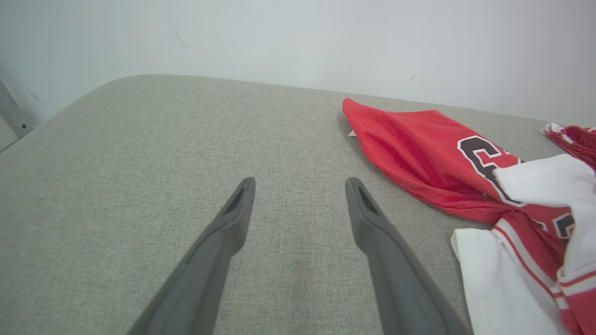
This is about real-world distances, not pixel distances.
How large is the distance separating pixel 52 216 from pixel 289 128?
229mm

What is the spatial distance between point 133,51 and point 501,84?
92.9cm

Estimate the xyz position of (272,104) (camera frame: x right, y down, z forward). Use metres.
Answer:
(-0.034, -0.081, 0.328)

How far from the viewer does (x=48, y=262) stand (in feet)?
0.481

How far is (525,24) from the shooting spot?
1.611 feet

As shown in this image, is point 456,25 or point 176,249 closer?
point 176,249

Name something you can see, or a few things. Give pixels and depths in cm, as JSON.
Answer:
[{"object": "garment", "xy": [409, 144], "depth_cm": 23.0}]

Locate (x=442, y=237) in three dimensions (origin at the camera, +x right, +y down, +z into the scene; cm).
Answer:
(12.3, 6.5, 19.0)

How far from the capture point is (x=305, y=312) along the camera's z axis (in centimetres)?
14.5

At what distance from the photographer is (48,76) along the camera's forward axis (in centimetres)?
55.3

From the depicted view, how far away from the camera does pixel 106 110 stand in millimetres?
289

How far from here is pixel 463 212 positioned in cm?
19.8

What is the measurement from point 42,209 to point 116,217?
0.065 m

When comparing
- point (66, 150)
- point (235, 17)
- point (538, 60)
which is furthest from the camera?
point (538, 60)

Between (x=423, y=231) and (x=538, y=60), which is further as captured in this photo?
(x=538, y=60)

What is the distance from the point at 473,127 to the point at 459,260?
278mm

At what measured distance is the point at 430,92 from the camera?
0.596 meters

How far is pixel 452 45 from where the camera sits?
523 millimetres
